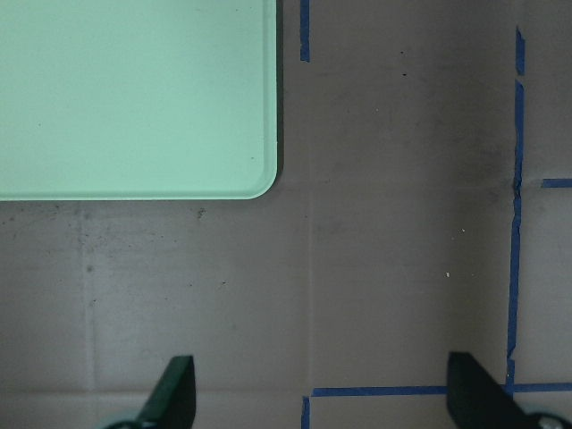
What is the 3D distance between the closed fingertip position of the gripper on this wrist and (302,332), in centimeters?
31.3

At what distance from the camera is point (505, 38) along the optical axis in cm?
44.6

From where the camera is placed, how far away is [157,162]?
0.447 meters

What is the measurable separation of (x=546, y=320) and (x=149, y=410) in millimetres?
489

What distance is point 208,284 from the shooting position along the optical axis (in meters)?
0.459

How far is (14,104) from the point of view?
437mm

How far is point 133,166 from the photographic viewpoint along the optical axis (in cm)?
44.7

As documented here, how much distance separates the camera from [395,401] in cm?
47.1

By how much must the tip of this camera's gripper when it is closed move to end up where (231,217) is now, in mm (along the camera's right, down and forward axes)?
(-74, -54, 294)

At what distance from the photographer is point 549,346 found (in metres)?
0.469

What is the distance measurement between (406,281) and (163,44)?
36.7 centimetres

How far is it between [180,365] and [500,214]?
423 mm

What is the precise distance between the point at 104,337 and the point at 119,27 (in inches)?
13.18

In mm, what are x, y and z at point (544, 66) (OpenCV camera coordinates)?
(279, -161, 449)

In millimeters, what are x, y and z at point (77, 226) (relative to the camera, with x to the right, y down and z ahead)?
(-229, 13, 452)

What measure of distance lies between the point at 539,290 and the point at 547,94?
21.7 centimetres

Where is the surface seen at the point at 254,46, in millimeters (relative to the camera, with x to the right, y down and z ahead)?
(-36, -179, 442)

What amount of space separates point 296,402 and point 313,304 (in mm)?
114

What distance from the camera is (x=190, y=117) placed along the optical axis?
445mm

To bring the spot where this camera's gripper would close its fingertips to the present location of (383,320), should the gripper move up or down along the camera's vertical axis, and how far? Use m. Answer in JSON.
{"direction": "down", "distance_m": 0.061}

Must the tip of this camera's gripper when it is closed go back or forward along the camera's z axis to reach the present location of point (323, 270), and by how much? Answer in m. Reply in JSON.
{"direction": "forward", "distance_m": 0.300}

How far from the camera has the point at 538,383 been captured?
18.59 inches
